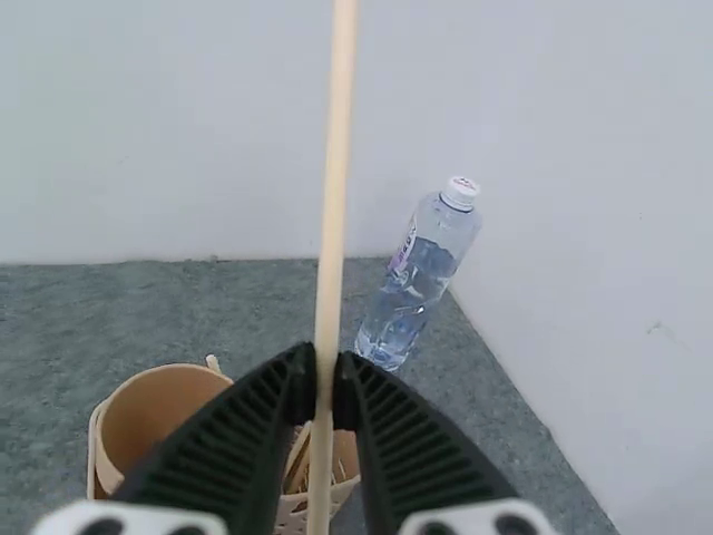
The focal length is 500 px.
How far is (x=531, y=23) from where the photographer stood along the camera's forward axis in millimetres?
581

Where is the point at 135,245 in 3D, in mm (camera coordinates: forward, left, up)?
(564, 259, 25)

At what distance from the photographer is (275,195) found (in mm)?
597

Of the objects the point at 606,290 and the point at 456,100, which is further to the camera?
the point at 456,100

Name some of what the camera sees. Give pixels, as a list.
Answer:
- upright chopstick [335,168]
- water bottle [418,279]
- basket [95,457]

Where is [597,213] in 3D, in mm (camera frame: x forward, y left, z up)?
(524, -239, 57)

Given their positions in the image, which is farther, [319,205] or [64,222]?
[319,205]

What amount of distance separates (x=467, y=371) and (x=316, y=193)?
28.4 centimetres

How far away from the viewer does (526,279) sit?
60.9 cm

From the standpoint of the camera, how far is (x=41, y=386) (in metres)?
0.429

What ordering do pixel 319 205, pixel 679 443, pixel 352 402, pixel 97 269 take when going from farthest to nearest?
pixel 319 205 → pixel 97 269 → pixel 679 443 → pixel 352 402

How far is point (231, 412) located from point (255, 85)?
1.507ft

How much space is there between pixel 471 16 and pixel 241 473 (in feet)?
1.862

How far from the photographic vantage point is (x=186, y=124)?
0.497 m

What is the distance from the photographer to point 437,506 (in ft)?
0.266

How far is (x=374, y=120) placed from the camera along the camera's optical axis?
1.917ft

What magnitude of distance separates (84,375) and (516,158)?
1.696ft

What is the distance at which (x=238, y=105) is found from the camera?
50.6 centimetres
